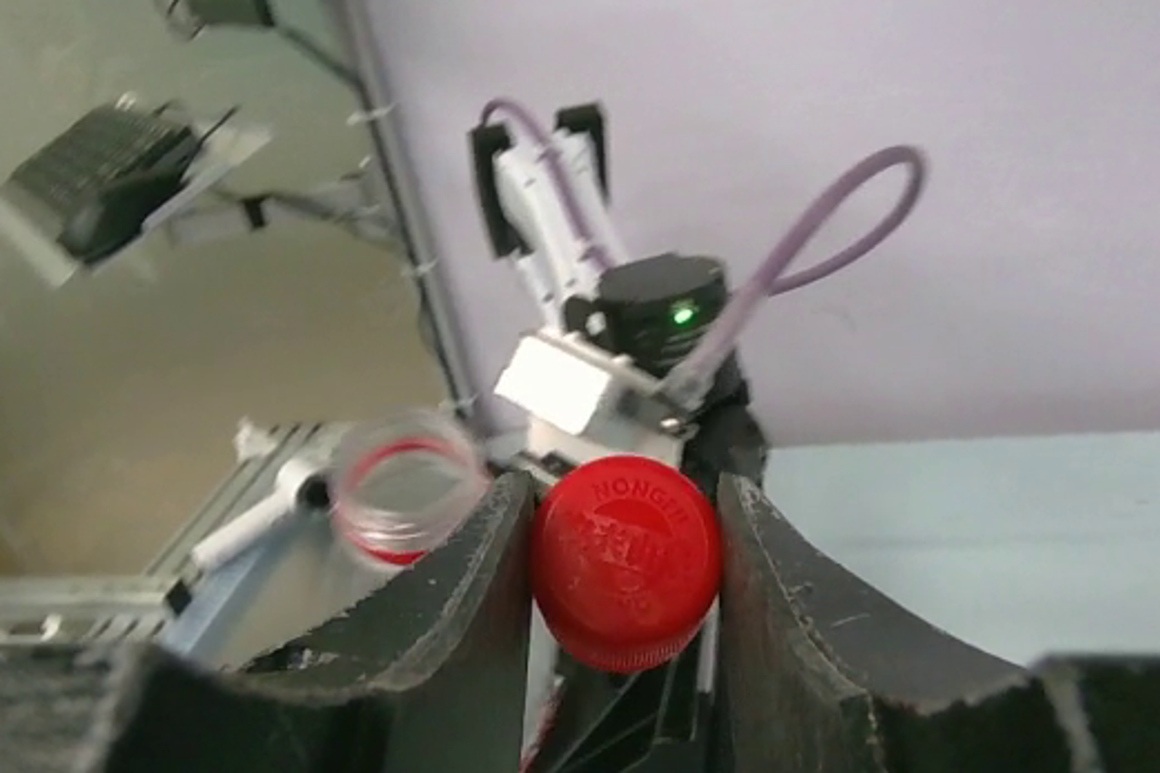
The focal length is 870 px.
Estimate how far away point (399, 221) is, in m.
0.873
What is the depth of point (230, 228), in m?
0.860
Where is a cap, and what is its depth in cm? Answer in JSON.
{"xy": [626, 564], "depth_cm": 13.0}
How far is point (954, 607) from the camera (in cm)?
68.1
